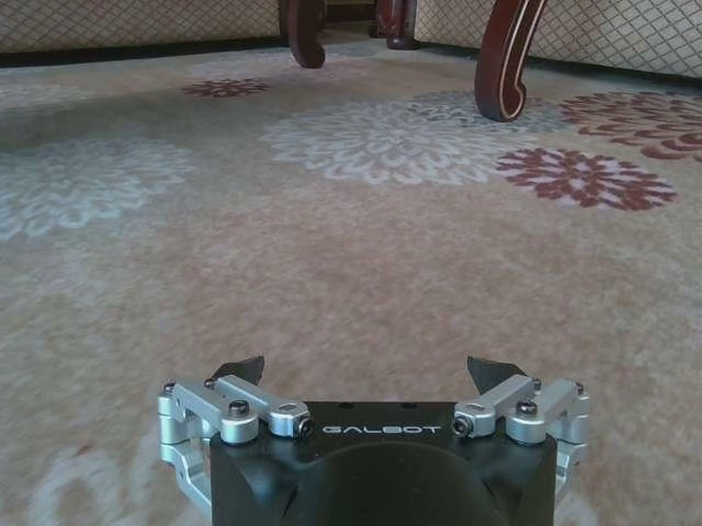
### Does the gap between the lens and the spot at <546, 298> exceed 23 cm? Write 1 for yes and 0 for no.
1

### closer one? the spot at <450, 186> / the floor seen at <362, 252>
The floor seen at <362, 252>.

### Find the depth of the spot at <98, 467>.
22.7 cm.

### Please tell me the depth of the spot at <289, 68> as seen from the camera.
122.1 cm.

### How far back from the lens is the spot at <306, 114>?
80.9 cm.

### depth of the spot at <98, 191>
51.3 cm.

